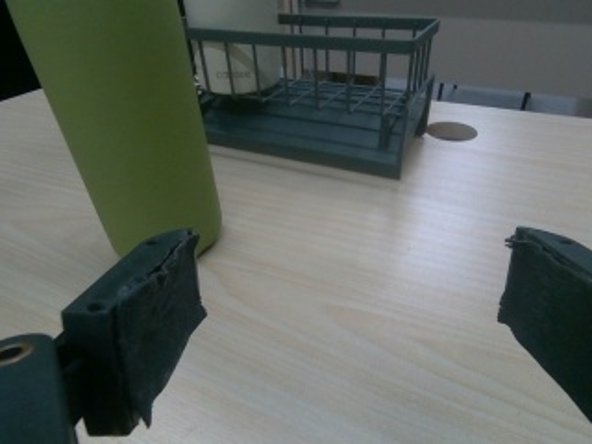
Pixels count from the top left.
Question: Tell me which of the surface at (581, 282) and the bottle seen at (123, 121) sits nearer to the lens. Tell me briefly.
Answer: The nearer one is the surface at (581, 282).

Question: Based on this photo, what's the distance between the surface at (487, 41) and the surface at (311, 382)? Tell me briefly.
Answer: approx 153.6 cm

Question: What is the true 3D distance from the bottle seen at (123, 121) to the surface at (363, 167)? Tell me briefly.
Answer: Looks like 19.4 cm.

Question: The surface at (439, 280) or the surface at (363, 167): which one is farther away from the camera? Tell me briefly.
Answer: The surface at (363, 167) lies farther out.

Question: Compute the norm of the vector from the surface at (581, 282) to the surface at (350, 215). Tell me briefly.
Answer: Estimated: 21.5 cm.

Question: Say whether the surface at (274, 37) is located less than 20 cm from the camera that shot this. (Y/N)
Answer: N

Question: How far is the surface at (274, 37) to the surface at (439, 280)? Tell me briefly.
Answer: My estimate is 21.6 cm.

